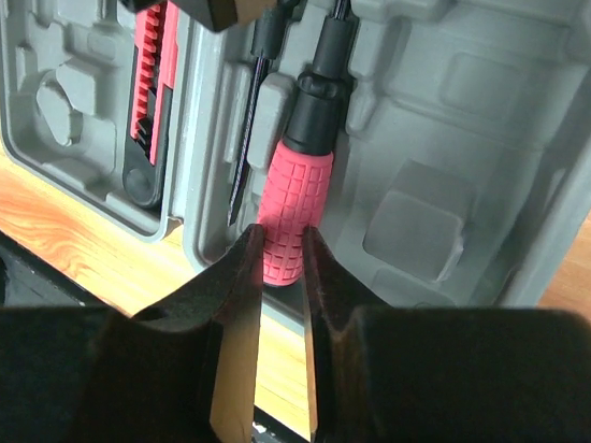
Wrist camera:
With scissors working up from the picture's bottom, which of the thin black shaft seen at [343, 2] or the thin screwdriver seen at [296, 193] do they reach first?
The thin screwdriver.

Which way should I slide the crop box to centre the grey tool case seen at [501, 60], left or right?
Right.

